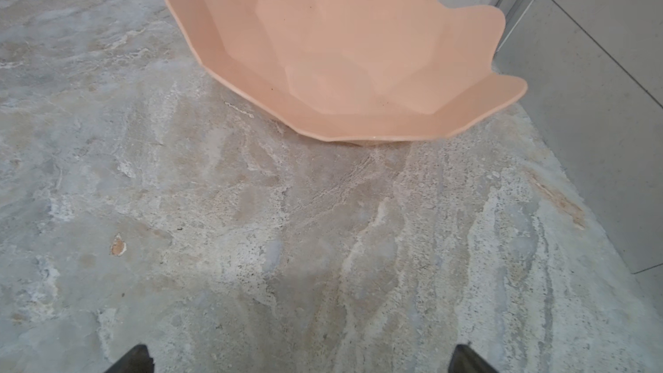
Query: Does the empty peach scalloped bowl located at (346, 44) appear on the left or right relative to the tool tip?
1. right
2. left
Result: 1. right
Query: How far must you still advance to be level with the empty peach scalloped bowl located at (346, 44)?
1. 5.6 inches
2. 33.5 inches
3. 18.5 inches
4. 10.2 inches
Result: 4. 10.2 inches
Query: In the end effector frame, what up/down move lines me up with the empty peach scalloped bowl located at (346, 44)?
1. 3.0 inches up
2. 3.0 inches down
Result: 1. 3.0 inches up
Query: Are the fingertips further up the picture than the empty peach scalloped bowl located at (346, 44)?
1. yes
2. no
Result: 2. no
